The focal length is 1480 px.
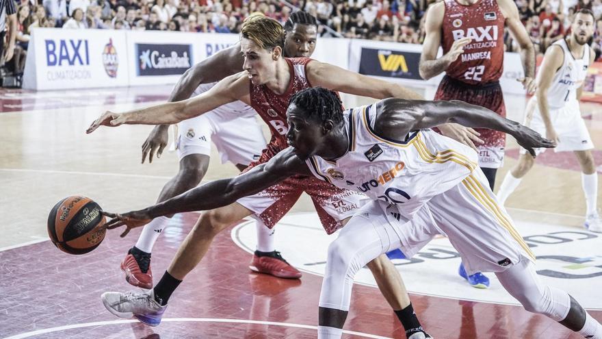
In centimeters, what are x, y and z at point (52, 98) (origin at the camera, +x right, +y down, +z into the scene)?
(-492, -139, 2932)

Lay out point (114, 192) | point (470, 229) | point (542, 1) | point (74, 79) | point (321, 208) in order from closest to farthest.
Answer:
point (470, 229), point (321, 208), point (114, 192), point (74, 79), point (542, 1)

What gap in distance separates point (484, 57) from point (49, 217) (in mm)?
4246

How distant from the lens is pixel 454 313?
9.36 m

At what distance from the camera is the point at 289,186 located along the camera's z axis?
897 cm

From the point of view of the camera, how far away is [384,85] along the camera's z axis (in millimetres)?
7979

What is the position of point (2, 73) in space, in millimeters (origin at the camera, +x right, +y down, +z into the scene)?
(-6370, -2043, 31623)

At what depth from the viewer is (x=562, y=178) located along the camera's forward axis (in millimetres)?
18373

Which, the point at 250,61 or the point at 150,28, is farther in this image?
the point at 150,28

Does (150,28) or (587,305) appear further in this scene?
(150,28)

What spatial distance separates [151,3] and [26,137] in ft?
60.8

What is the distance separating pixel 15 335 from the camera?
8.13 metres

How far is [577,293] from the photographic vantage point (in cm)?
1012

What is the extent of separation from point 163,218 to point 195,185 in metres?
0.42

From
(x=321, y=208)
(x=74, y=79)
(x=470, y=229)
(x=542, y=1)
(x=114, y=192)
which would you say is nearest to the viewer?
(x=470, y=229)

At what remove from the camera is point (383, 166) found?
22.7 ft

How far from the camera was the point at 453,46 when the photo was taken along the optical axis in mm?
10102

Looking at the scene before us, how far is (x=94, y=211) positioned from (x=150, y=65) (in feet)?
94.3

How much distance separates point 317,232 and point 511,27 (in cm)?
273

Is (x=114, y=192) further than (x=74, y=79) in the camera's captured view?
No

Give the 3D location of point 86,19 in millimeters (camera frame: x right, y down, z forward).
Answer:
(-5045, -3524, 34873)

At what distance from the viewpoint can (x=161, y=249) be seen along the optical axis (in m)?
11.6

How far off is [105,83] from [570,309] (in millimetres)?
27306
